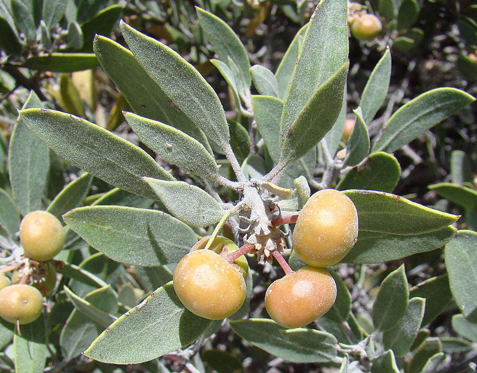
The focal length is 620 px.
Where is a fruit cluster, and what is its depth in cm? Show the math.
Position in the image: (288, 292)
Edges: (182, 302), (357, 235)
Size in pixels = sqrt((357 - 182)**2 + (302 - 235)**2) = 187 px
Real size ~ 2.8 cm
Distance from the camera = focal length * real size / size in pixels = 620 * 2.8 / 187 = 9.3 cm
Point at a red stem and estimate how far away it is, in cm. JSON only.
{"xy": [239, 253], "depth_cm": 9.9}
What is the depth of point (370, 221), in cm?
10.4
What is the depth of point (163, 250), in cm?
11.6
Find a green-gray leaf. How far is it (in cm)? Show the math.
Position in the image: (95, 150)
Edges: (21, 111), (171, 178)
Size in pixels = sqrt((171 - 21)**2 + (178 - 111)**2) = 164 px
Real size ~ 2.7 cm
Distance from the camera = focal length * real size / size in pixels = 620 * 2.7 / 164 = 10.2 cm
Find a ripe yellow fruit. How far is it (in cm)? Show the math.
Position in the image: (325, 229)
Edges: (311, 265), (339, 191)
Size in pixels = sqrt((339 - 311)**2 + (265 - 191)**2) = 79 px
Real size ~ 1.2 cm
Distance from the camera = focal length * real size / size in pixels = 620 * 1.2 / 79 = 9.4 cm
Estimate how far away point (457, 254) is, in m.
0.12
